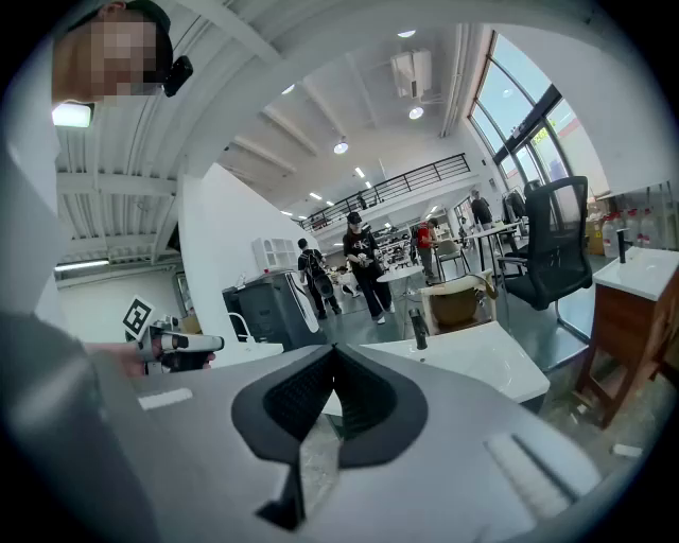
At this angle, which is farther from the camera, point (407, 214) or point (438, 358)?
point (407, 214)

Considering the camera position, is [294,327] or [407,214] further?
[407,214]

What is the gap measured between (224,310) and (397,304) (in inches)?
99.48

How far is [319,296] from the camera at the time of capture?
3236mm

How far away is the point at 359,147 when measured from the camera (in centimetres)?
543.8

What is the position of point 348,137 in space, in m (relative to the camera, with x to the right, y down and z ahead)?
(0.472, -4.971, 5.145)

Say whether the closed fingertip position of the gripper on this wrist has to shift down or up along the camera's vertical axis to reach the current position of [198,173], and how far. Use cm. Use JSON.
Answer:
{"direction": "up", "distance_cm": 112.2}

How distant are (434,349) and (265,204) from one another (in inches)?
172.61

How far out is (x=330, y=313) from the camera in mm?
3463

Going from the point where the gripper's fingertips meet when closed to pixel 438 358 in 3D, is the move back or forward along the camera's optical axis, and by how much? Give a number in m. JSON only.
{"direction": "forward", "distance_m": 0.434}

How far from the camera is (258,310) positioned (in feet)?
5.05

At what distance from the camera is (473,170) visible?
164.44 inches

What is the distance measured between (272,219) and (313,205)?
339.6 centimetres

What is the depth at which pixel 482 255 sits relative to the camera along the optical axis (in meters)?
2.01

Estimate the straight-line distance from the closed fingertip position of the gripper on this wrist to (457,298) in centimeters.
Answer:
90.6

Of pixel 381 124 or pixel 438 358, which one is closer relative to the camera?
pixel 438 358

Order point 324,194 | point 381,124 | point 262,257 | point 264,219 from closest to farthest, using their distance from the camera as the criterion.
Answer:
point 262,257 < point 264,219 < point 381,124 < point 324,194

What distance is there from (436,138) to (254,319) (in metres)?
7.97

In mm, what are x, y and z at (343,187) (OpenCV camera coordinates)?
(308, -3512, 6592)

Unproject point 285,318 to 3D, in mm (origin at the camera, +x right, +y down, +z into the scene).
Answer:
(-516, 528, 1570)

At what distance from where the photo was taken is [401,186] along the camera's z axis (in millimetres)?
5676

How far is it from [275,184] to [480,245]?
7057mm

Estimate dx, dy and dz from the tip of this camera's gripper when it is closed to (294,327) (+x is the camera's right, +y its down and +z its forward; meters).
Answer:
(-0.436, 0.583, 1.513)

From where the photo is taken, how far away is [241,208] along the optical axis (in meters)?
3.00

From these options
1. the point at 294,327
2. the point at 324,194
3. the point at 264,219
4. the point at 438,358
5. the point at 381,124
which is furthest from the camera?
the point at 324,194

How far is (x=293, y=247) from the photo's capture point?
4056 mm

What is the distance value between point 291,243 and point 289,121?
4.41m
